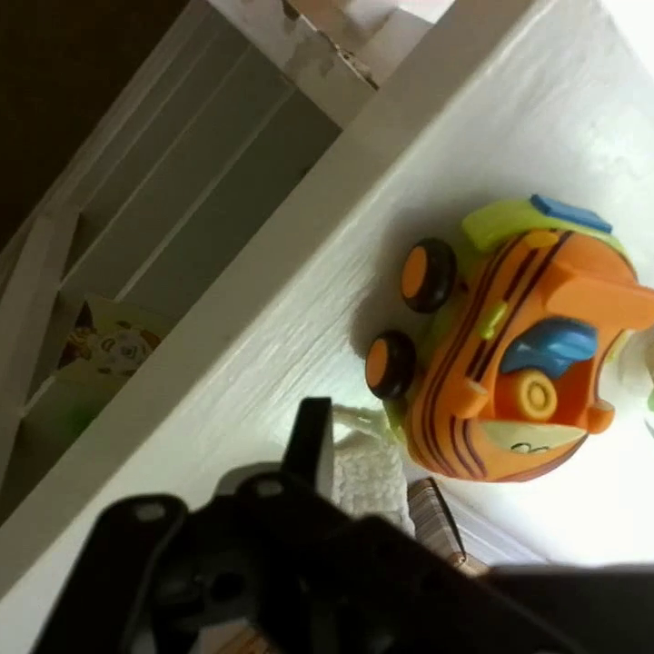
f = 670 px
1. How wide must the gripper open to fit around the toy car (centimetres)? No need to be exact. Number only.
9
